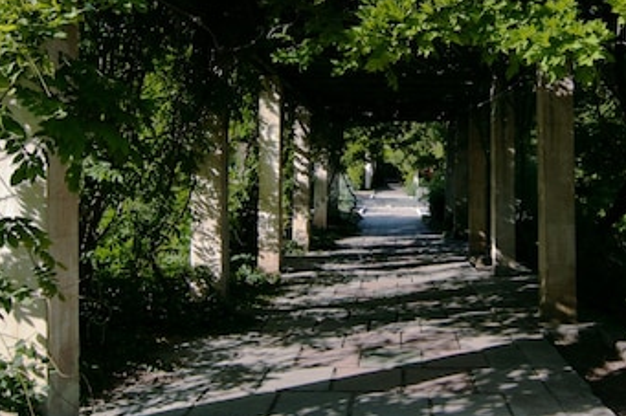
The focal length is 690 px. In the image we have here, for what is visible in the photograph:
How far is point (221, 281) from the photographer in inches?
289

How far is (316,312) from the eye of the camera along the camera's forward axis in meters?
7.41

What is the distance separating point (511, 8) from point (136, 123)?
1.90 m

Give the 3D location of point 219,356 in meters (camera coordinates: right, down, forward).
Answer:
(-0.73, 1.17, 5.74)

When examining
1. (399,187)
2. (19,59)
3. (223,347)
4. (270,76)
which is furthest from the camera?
(399,187)

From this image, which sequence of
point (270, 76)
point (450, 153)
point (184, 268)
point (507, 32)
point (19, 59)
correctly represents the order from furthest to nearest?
point (450, 153) > point (270, 76) > point (184, 268) > point (507, 32) > point (19, 59)

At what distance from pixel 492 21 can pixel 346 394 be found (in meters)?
2.59

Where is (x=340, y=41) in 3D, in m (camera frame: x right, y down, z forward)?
(0.17, -0.99, 4.05)

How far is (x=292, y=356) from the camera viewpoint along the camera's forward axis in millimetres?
5675

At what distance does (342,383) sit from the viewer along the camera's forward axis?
4892mm

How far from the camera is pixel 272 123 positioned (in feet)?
32.6

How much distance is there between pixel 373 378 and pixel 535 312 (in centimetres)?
266

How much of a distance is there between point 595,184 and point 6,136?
6.55 meters

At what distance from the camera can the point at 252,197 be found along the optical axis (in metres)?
10.5

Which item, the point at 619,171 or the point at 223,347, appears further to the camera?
the point at 619,171

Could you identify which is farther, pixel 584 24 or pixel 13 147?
pixel 584 24

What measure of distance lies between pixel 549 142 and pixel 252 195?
5326mm

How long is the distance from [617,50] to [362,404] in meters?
3.39

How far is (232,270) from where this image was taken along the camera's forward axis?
8.75 metres

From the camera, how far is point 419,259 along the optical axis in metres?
11.6

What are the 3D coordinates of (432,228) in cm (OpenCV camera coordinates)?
(320, 53, 1833)

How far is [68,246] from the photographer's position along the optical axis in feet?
12.3

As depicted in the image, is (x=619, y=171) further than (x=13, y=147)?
Yes
